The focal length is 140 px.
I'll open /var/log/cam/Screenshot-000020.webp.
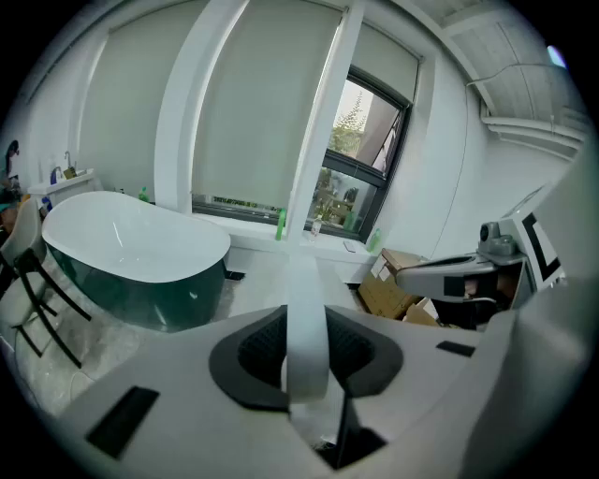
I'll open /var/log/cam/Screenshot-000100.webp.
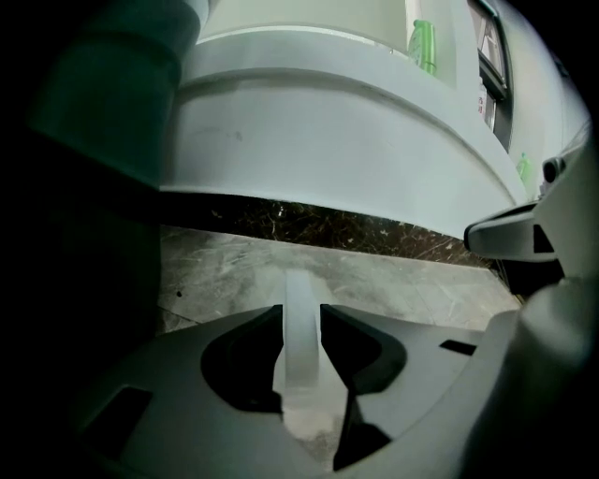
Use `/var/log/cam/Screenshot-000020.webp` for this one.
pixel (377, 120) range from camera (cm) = 110
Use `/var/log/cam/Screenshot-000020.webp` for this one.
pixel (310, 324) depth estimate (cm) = 9
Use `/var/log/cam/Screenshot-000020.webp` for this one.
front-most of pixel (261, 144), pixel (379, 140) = pixel (261, 144)
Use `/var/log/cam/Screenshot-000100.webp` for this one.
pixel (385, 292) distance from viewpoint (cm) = 23
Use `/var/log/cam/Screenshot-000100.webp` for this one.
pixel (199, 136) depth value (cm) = 22
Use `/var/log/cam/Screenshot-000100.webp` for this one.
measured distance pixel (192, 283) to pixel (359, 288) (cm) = 28
